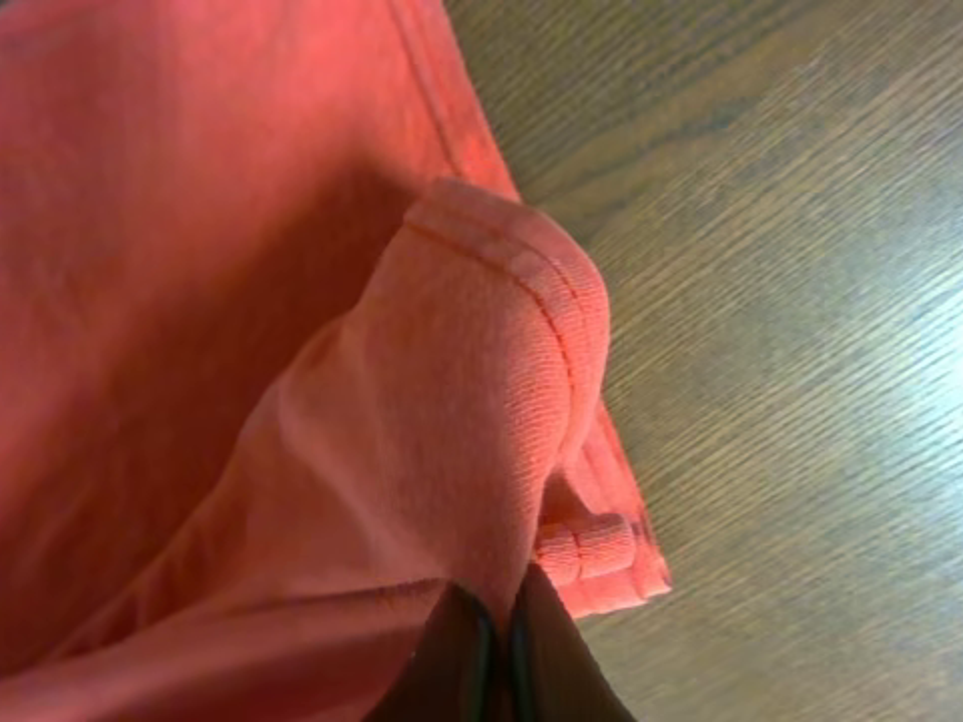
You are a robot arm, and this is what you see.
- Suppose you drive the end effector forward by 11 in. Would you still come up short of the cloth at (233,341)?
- Nope
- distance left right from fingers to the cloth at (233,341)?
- 3.4 in left
